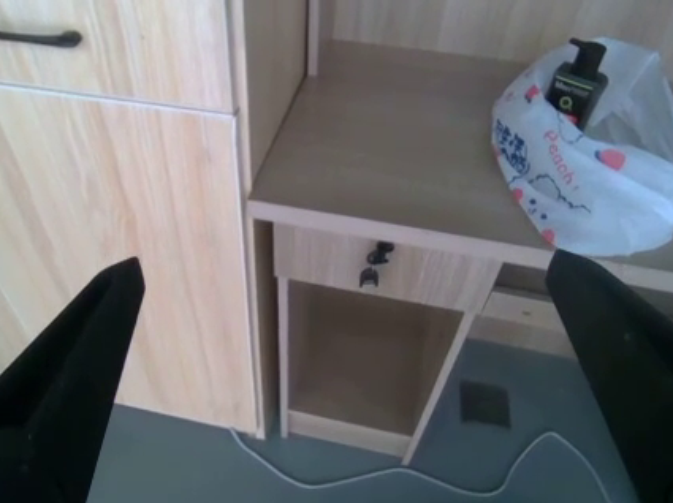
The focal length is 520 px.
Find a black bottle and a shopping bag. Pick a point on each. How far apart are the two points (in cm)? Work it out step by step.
Black bottle: pixel (575, 87), depth ~ 62.7 cm
Shopping bag: pixel (612, 166), depth ~ 52.0 cm
Offset across the image ~ 12.5 cm
Depth offset = 62.7 - 52.0 = 10.7 cm
Distance = sqrt(offset across the image**2 + depth offset**2) = sqrt(12.5**2 + 10.7**2) = 16.5 cm
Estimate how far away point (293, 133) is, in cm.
69.1
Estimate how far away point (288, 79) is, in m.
0.687
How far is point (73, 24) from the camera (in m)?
0.487
